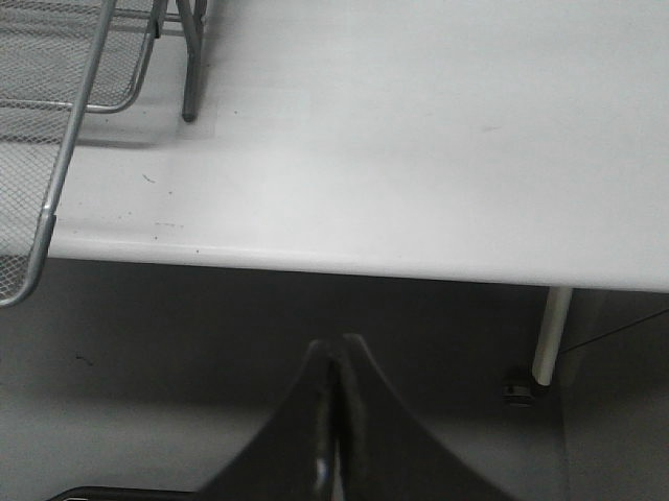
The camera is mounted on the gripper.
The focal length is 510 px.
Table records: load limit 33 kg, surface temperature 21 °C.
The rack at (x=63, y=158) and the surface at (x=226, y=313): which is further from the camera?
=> It would be the surface at (x=226, y=313).
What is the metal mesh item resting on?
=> It is resting on the white tabletop.
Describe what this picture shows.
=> A pale table with a grey wire mesh rack at its left side stands over a dark floor, with a blurry dark gripper at the bottom of the view.
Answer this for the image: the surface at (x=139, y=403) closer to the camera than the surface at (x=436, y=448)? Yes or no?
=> no
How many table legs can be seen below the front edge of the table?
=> One table leg can be seen.
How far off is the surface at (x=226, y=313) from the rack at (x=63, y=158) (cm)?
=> It comes to 82.3 centimeters.
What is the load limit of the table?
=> 33 kg
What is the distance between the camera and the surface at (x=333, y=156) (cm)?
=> The surface at (x=333, y=156) sits about 40.7 centimeters away.
